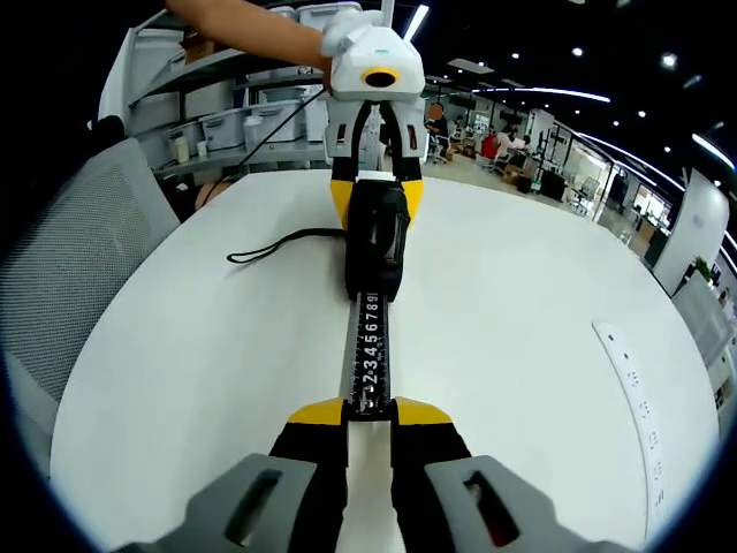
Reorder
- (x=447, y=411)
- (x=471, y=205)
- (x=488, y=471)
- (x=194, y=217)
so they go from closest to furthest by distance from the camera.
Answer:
(x=488, y=471) → (x=447, y=411) → (x=194, y=217) → (x=471, y=205)

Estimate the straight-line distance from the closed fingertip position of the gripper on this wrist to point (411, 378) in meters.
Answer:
0.034

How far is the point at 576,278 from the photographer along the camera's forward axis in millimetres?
272

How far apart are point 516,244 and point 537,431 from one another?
0.276m

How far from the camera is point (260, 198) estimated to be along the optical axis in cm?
36.6

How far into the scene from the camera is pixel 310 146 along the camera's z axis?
3.151ft

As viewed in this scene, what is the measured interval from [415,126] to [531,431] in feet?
0.873

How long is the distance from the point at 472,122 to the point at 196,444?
662.1cm

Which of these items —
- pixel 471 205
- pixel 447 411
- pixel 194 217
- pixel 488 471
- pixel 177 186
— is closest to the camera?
pixel 488 471

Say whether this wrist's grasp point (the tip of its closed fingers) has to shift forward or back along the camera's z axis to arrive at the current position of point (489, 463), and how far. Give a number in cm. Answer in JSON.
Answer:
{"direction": "back", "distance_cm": 7.5}

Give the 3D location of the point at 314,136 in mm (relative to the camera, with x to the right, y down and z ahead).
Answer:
(-290, -738, 1020)

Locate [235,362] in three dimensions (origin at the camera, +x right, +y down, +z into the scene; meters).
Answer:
(-0.097, 0.054, 0.146)

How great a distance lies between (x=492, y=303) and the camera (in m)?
0.215

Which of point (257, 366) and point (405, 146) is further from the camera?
point (405, 146)

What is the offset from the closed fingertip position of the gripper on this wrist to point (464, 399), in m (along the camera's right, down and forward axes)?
(0.056, 0.014, 0.016)

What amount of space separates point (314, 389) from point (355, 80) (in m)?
0.236

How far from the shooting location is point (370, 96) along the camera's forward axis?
0.546 ft

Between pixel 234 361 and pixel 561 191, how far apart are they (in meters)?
5.565

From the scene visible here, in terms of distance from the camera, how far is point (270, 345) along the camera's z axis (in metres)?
0.161

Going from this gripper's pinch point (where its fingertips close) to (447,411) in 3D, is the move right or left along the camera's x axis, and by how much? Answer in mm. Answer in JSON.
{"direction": "right", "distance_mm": 43}

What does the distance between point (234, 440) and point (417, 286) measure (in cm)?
19.4

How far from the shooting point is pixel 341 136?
192 millimetres

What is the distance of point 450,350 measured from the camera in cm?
17.2

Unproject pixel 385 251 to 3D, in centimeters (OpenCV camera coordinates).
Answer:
(0.8, -2.4, 17.3)

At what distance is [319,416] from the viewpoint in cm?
8.3

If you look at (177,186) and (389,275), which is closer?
(389,275)
